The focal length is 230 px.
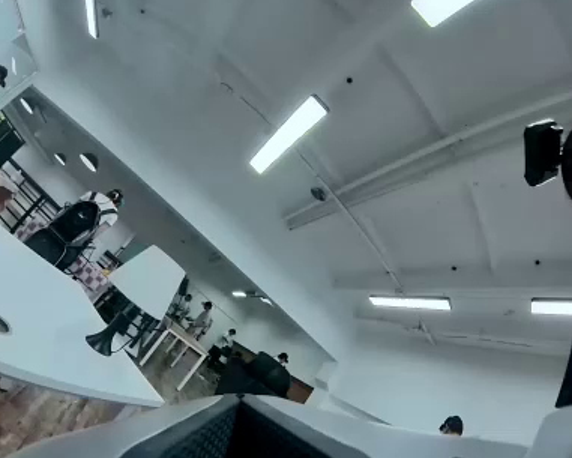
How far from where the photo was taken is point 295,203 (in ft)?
12.88

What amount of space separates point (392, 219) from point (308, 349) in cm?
328.2

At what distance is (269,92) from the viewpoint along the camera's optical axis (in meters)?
2.90

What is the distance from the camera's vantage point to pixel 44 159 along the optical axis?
15.684 ft

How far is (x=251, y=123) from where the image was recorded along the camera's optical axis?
11.003 ft

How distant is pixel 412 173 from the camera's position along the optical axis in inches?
98.88

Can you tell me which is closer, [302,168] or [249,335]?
[302,168]

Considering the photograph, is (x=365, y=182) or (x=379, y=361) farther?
(x=379, y=361)

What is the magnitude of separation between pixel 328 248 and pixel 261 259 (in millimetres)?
1187

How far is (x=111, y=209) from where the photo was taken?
1726 millimetres

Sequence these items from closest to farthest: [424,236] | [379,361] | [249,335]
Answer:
[424,236] < [379,361] < [249,335]

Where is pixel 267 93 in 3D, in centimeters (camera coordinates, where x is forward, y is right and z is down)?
(292.4, -17.7, -179.5)

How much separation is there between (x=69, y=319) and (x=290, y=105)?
3139 millimetres

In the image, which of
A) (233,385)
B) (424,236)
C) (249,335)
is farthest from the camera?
(249,335)

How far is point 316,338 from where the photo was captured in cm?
405.0

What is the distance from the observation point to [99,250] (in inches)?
83.07

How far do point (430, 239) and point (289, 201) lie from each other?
7.226 ft

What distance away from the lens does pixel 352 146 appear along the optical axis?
283.7 cm

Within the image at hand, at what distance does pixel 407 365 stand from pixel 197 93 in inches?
225.08

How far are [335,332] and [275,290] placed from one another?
1677mm

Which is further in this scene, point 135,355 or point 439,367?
point 439,367

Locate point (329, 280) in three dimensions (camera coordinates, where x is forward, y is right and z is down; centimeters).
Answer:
(461.7, 90.8, 101.7)

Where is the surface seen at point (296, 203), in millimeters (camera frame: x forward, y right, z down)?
(3919, 178, -429)
